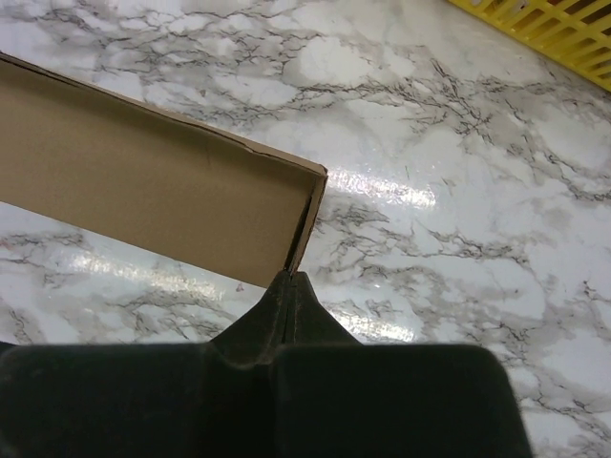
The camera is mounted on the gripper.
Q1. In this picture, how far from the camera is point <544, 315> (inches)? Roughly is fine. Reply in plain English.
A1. In camera coordinates, point <544, 315> has a depth of 14in.

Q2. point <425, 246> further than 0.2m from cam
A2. yes

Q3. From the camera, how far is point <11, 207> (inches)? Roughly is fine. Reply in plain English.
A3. Measured from the camera, point <11, 207> is 14in away.

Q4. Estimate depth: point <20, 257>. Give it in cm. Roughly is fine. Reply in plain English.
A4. From the viewpoint of this photo, point <20, 257> is 35cm away.

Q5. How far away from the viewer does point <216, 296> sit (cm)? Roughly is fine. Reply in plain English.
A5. Point <216, 296> appears at a camera distance of 35cm.

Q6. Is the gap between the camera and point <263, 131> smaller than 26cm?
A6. no

